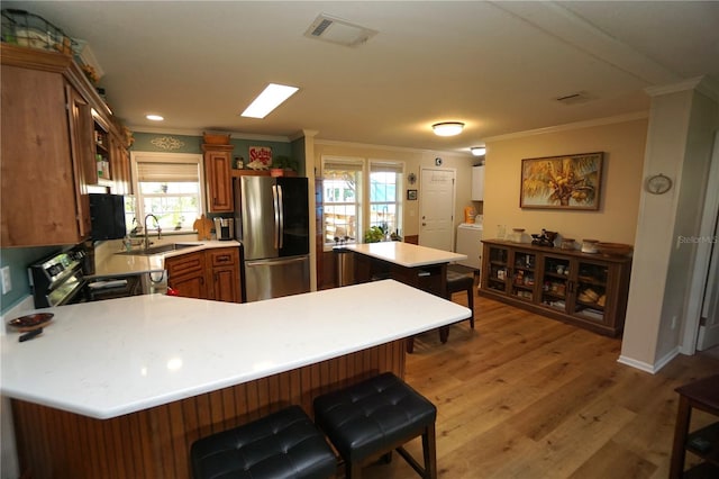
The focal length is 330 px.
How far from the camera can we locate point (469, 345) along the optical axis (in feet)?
10.8

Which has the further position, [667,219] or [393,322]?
[667,219]

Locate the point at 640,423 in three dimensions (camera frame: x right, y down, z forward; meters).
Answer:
(1.87, 1.22, 2.18)

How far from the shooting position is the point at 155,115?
3.53 metres

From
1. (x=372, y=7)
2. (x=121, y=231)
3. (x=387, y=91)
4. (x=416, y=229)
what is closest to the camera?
(x=372, y=7)

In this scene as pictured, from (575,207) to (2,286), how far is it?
4987 mm

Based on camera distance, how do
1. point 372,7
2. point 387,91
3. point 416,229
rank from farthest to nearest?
point 416,229 → point 387,91 → point 372,7

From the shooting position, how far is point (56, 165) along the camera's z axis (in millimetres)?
1439

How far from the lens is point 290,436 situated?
121cm

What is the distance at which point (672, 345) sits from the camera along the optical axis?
303cm

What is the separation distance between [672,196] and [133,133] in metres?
5.57

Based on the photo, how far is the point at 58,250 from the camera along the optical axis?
2043 millimetres

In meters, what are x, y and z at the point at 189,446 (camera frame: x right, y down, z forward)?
(-0.72, 0.88, 1.39)

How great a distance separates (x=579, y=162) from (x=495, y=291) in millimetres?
1955

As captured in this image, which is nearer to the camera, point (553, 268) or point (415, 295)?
point (415, 295)

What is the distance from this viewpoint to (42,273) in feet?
5.46

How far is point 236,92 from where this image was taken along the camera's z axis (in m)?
2.78

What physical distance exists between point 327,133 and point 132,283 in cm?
308

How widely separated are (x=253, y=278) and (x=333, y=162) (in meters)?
2.24

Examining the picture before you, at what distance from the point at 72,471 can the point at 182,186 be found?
372cm

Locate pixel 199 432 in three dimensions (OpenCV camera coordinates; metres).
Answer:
(-0.68, 0.82, 1.40)

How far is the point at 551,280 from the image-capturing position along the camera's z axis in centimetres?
411

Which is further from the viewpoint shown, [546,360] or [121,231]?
[546,360]
